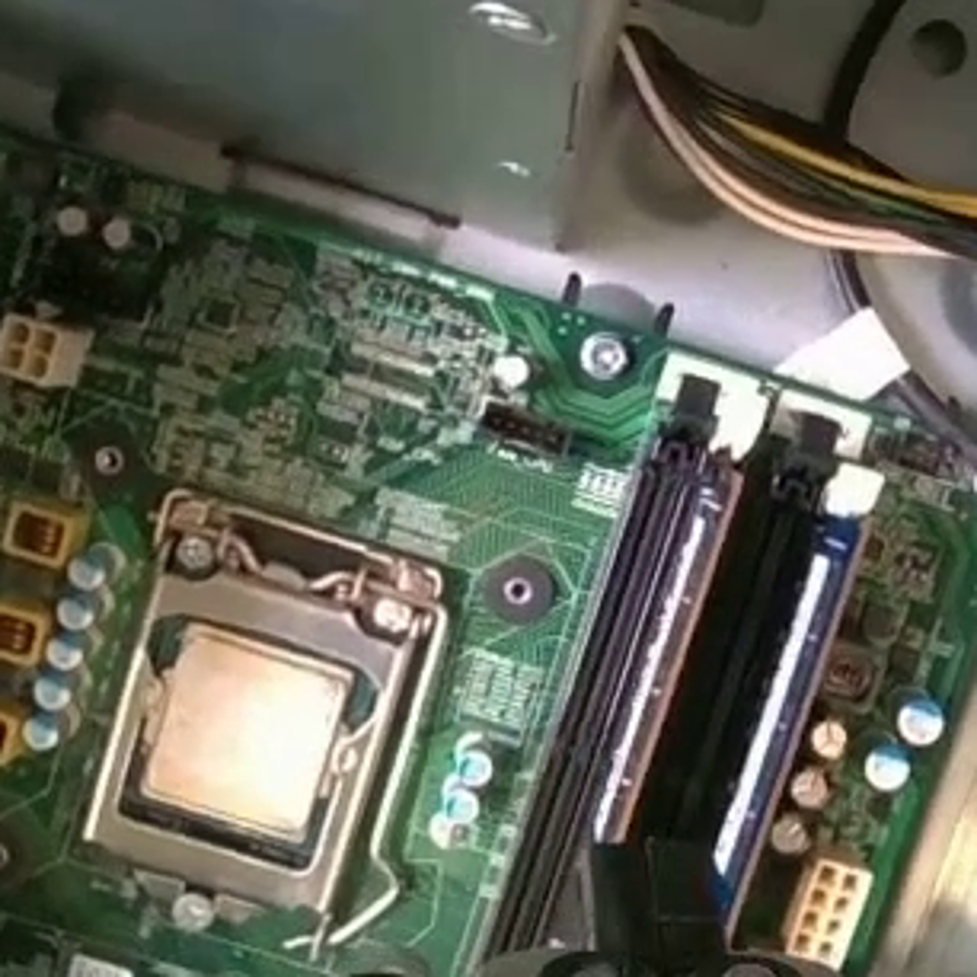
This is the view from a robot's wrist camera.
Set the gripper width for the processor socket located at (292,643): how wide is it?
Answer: 5.1 cm.
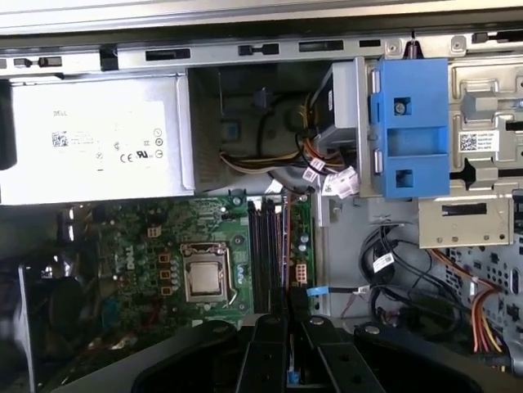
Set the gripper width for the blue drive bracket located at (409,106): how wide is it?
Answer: 4.4 cm.
